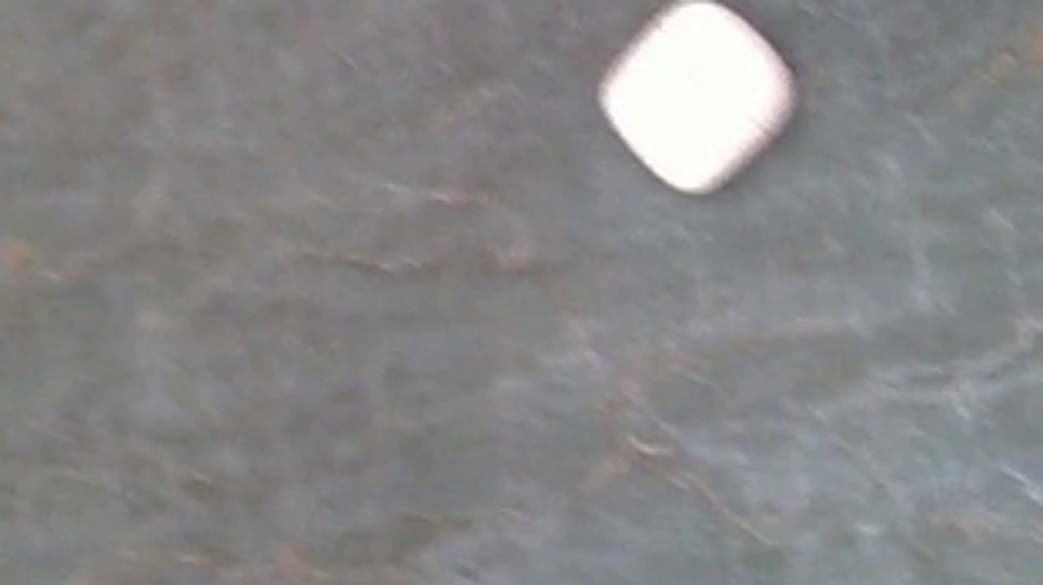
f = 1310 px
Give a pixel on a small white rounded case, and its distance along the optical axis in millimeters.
<697, 91>, 344 mm
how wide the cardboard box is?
not visible
